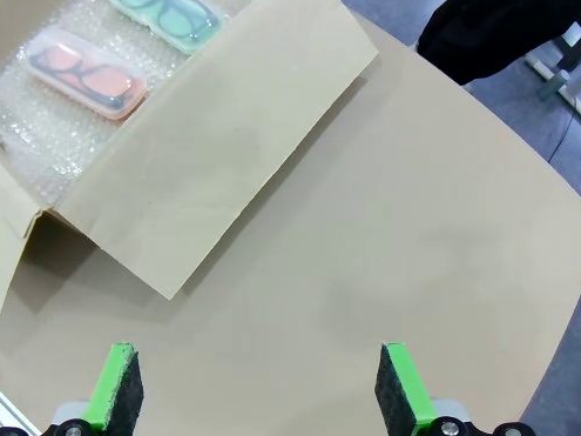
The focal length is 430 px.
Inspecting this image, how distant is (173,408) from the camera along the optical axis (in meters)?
0.359

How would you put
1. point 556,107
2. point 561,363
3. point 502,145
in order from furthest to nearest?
point 556,107 → point 561,363 → point 502,145

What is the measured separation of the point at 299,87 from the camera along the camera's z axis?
39.7 cm

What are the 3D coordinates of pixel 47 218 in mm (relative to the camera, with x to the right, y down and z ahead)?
(-250, -3, 387)

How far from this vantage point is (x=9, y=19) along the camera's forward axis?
374mm

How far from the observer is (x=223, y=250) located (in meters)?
0.401

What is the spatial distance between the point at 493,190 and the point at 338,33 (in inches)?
9.73

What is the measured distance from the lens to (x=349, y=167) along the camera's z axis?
1.433 feet

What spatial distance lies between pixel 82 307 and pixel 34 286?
5.9 cm

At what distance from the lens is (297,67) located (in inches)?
15.47

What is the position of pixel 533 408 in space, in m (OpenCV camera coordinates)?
(0.902, 0.686, 1.272)

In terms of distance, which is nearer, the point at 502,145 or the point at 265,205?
the point at 265,205

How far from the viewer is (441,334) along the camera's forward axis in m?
0.405

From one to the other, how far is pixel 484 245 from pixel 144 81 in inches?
16.16

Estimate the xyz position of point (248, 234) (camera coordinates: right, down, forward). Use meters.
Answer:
(-0.041, 0.016, 0.407)

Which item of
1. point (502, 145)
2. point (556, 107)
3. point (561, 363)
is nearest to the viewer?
point (502, 145)

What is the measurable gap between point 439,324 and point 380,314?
0.216 ft

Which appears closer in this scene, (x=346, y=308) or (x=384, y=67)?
(x=346, y=308)

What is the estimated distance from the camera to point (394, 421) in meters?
0.116

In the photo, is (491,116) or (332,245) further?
(491,116)

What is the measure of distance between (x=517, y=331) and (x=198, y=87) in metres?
0.412

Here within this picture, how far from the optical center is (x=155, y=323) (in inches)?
14.83

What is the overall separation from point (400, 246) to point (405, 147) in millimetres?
111
